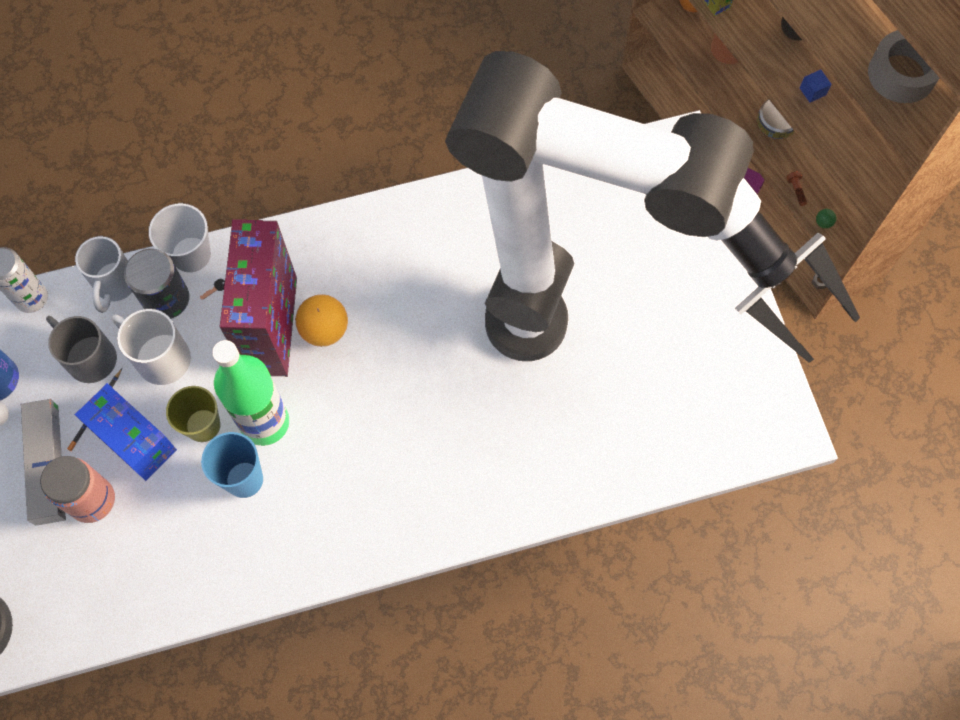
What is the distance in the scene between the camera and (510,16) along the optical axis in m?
2.851

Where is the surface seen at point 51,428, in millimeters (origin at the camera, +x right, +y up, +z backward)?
(-631, -101, -1769)

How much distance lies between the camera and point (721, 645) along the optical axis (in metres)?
2.348

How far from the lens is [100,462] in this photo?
1.790 meters

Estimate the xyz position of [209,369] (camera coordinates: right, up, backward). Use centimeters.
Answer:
(-41.4, -1.5, -184.0)

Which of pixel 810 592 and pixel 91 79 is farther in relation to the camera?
pixel 91 79

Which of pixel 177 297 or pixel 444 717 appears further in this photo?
pixel 444 717

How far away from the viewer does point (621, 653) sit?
2342 mm

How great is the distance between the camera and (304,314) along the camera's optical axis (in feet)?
5.898

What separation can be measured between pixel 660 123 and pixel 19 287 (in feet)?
3.423

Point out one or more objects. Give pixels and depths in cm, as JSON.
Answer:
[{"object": "box", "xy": [126, 431], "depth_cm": 172.6}]

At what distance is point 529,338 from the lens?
5.971ft

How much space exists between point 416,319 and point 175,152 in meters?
1.118

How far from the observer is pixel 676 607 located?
237.3 cm

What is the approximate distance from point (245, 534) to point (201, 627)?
0.472ft

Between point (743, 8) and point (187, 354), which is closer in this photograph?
point (187, 354)

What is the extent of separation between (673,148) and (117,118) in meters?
1.786

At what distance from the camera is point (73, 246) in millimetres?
2644
